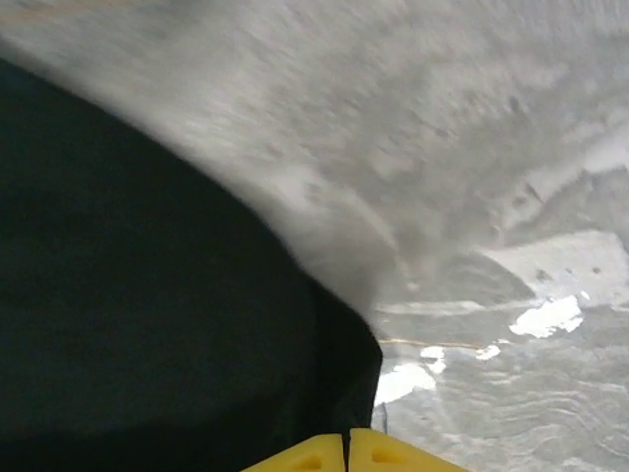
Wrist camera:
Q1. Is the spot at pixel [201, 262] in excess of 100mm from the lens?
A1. Yes.

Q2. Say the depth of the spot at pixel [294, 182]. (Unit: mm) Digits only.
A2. 126

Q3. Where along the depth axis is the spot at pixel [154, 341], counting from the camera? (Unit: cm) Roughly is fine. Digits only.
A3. 13

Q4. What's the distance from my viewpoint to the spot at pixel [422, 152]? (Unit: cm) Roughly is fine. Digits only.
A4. 12

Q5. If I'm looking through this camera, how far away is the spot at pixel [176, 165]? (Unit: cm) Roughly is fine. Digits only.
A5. 13

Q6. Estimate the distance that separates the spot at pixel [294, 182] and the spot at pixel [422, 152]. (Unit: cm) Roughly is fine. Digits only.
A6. 3

